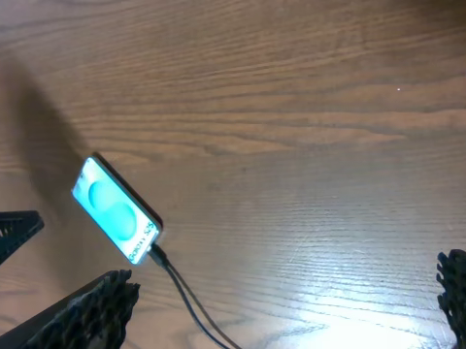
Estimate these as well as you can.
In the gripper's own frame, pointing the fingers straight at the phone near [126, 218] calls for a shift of 18.4 centimetres left and 14.2 centimetres down.
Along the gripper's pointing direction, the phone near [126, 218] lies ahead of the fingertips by 25.7 centimetres.
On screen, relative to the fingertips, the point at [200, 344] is lower.
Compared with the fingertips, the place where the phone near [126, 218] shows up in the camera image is higher.
